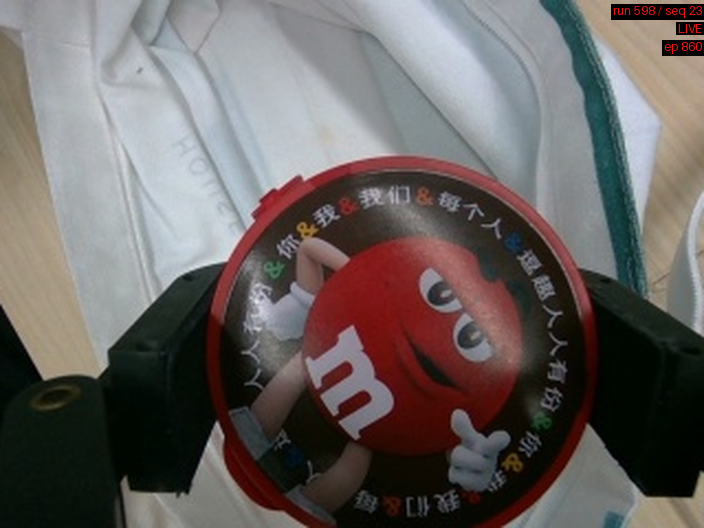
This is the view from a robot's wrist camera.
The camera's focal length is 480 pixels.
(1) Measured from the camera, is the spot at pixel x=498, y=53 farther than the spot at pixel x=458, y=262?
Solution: Yes.
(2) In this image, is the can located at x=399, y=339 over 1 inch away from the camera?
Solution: Yes.
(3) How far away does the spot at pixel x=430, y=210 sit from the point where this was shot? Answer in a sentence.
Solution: That's 2.7 inches.
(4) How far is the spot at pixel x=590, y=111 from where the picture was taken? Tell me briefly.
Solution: 6.0 inches.
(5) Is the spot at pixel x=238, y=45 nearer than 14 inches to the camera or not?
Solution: Yes.
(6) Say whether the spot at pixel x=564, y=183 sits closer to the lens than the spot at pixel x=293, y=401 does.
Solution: No.
